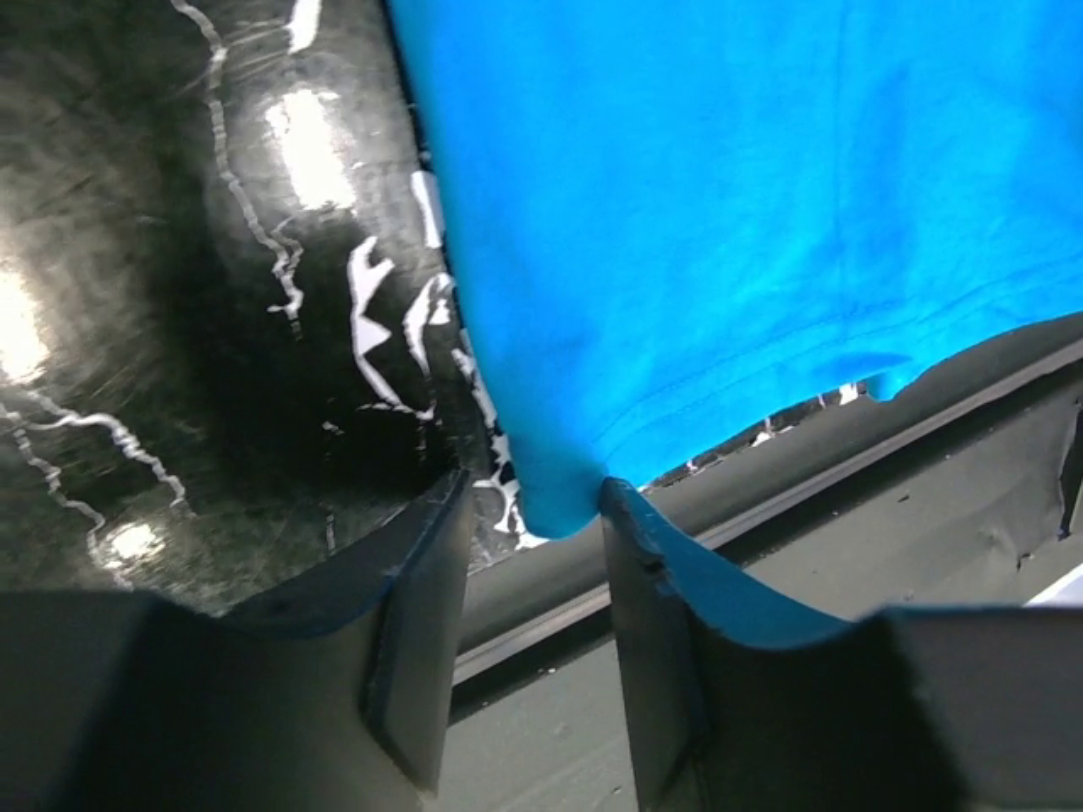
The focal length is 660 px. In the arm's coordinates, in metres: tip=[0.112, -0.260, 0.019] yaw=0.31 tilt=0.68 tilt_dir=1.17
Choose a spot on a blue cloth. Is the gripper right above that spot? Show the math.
Blue cloth: pixel (728, 210)
Spot straight below the gripper: (522, 485)
Offset right in the image ~ 0.052 m
Offset up in the image ~ 0.061 m
Image right, in the arm's axes = (cos(yaw), sin(yaw)) = (cos(0.31), sin(0.31)) = (0.952, 0.305)
Image up, in the arm's axes = (-sin(yaw), cos(yaw)) = (-0.305, 0.952)
Move = offset right * image right + offset up * image up = 0.052 * (0.952, 0.305) + 0.061 * (-0.305, 0.952) = (0.031, 0.074) m
Goal = tip + move = (0.112, -0.260) + (0.031, 0.074) = (0.143, -0.186) m
Distance to move = sqrt(0.031**2 + 0.074**2) = 0.080 m
Lined up (within 0.02 m)? 0.080 >= 0.02, so no
